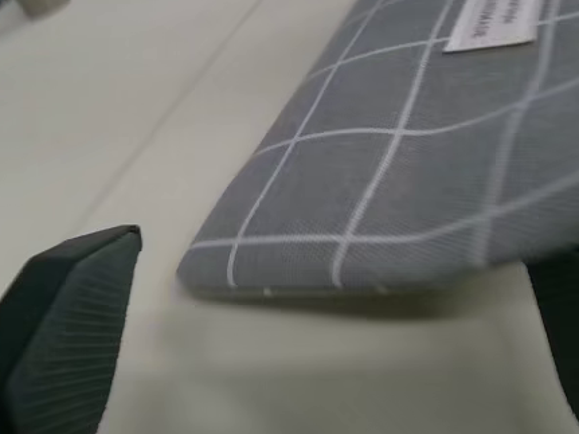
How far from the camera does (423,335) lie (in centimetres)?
11.9

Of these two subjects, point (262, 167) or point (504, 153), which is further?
point (262, 167)

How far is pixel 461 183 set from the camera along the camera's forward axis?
11.4 centimetres

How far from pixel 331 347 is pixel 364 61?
10.1 cm

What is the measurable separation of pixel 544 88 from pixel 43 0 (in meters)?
0.499

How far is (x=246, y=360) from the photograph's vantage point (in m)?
0.133

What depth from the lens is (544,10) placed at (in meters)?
0.155

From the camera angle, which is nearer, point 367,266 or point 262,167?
point 367,266

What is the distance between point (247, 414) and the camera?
4.79 inches

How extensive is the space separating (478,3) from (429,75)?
4.1cm

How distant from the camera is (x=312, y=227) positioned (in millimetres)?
133

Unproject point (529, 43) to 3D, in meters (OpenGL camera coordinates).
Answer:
(0.066, 0.048, -0.146)

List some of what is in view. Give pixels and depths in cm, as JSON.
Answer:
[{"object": "pouch", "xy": [484, 131], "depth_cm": 12.5}]

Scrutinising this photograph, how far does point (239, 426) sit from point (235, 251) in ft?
0.144

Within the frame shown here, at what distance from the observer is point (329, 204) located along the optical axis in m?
0.136

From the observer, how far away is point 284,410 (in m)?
0.118

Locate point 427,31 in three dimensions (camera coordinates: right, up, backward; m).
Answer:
(0.046, 0.062, -0.176)
